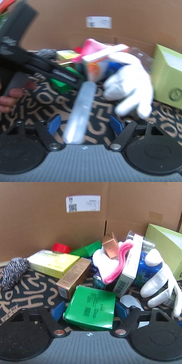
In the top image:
Question: So how far away from us is the spot at (x=62, y=34) in this picture? I need it in cm. Roughly is fine. Don't use digits.
Answer: thirty-six centimetres

Question: Identify the one closer to the camera: the spot at (x=38, y=19) or the spot at (x=170, y=94).
Answer: the spot at (x=170, y=94)

Question: What's the z-distance of the spot at (x=97, y=3) from the camera? I need it in cm. Roughly is fine. Don't use digits.
Answer: twenty-five centimetres

Question: Checking: how far is the spot at (x=130, y=167) from the spot at (x=54, y=20)? I need it in cm. Roughly is fine. Don't use digits.
Answer: forty-six centimetres

Question: Please report the distance between the lens and the spot at (x=171, y=59). I need it in cm. Roughly is fine. Don't use digits.
Answer: twenty-five centimetres

Question: Please estimate how far the spot at (x=62, y=34) lies from the spot at (x=38, y=19). I need it in cm. Roughly is fine. Don't use digits.
Answer: sixteen centimetres

Question: Q: distance between the spot at (x=97, y=3) and the spot at (x=170, y=94)? I need it in cm. Roughly is fine. Don't use digits.
Answer: thirty-two centimetres

Question: the depth at the spot at (x=54, y=20)? I need it in cm. Roughly is fine. Don't use digits.
Answer: thirty-three centimetres

